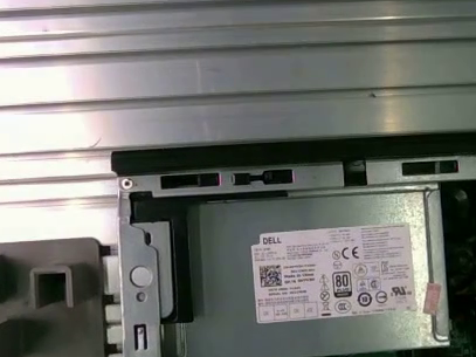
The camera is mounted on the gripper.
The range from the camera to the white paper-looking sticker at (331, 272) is 22.1 cm.
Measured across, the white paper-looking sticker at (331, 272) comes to 4.2 cm.
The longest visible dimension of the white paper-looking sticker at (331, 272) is 7.6 cm.
